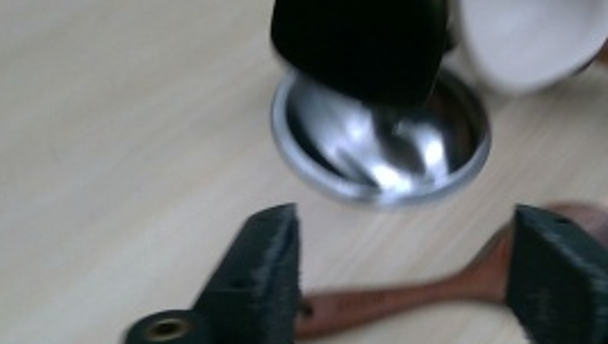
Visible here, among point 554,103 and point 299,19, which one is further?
point 554,103

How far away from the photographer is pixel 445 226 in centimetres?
28.4

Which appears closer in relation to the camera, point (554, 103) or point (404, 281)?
point (404, 281)

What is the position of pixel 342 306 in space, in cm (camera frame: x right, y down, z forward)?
(1.9, 6.6, 23.9)

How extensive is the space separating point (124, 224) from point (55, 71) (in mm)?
141

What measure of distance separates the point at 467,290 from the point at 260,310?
0.652 feet

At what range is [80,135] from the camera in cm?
32.5

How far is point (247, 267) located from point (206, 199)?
0.221 meters

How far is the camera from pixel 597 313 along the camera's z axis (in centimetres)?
6.5

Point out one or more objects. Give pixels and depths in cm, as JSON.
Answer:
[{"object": "handle", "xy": [404, 292], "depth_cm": 24.3}]

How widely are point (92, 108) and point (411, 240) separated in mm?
221

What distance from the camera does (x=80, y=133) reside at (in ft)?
1.070

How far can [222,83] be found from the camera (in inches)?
14.06

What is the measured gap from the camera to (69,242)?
276 mm

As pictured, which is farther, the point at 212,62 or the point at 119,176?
the point at 212,62

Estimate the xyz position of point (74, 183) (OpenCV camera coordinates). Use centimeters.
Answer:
(-13.1, 0.7, 30.1)

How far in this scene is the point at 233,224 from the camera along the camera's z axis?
284 mm

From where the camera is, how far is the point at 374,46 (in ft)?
0.720
